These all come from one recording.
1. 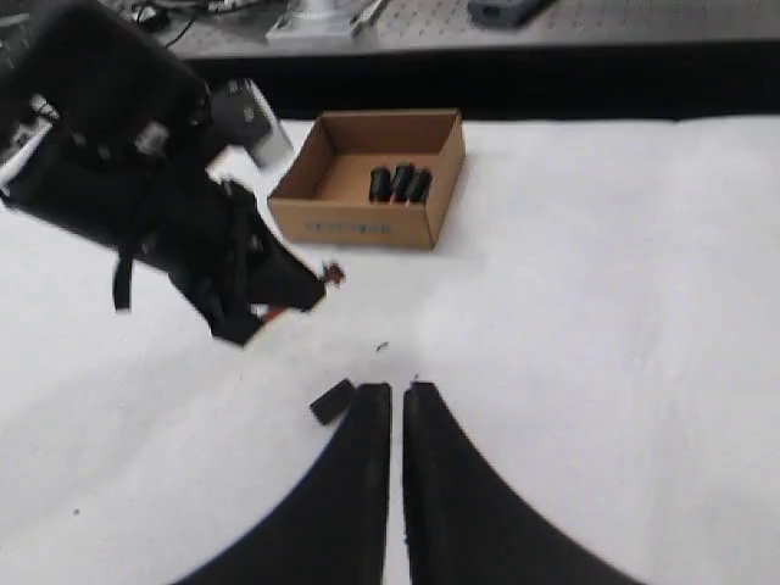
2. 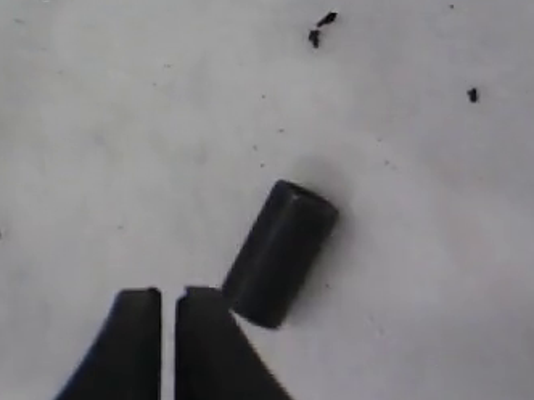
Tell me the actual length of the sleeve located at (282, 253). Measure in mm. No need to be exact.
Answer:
35mm
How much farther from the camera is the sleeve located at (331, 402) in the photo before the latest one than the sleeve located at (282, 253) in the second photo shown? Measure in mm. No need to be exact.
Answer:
218mm
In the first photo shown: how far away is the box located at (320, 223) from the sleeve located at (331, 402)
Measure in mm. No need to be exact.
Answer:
173mm
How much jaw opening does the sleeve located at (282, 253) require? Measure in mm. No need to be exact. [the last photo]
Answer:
18mm
